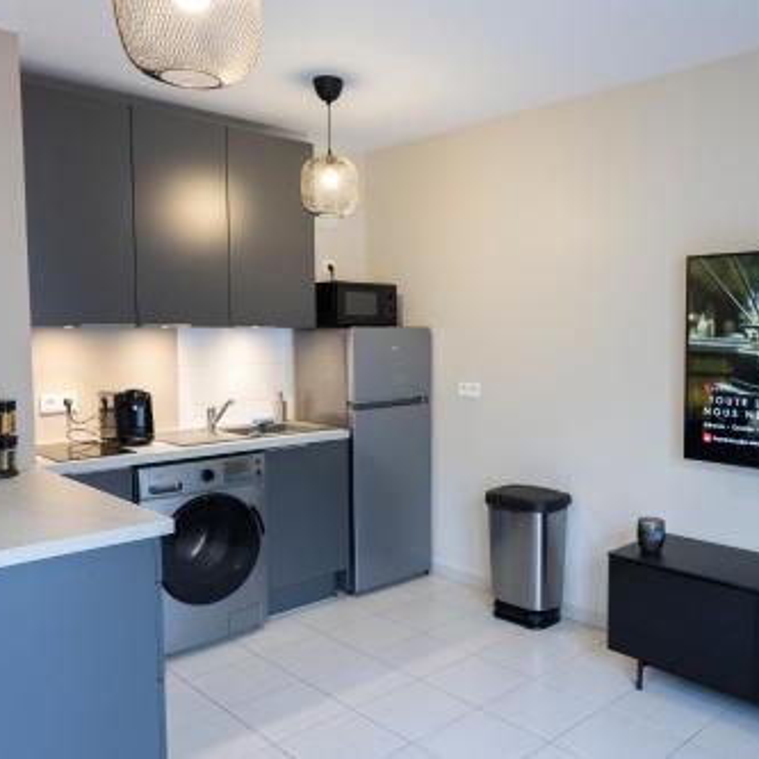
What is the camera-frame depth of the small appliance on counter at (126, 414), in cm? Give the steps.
Opposite edges: (126, 389), (126, 446)
Physical size across the view ~ 27.0 cm
Size in the image = 446 - 389 = 57 px
Focal length ~ 730 px
Depth = focal length * physical size / size in the image = 730 * 27.0 / 57 = 345.8 cm
